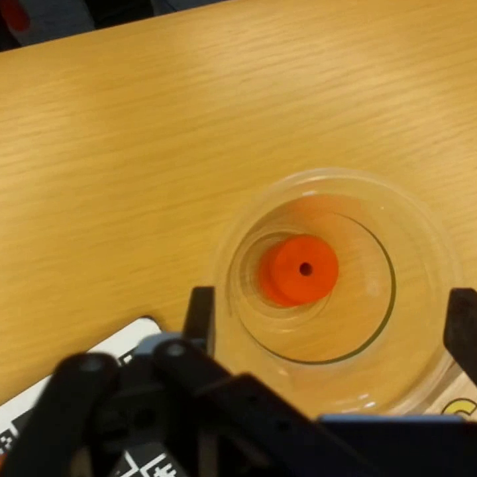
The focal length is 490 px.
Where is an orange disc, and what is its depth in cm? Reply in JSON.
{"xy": [297, 267], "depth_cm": 26.0}
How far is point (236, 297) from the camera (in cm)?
27.3
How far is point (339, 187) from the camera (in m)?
0.280
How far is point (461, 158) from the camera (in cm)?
28.7
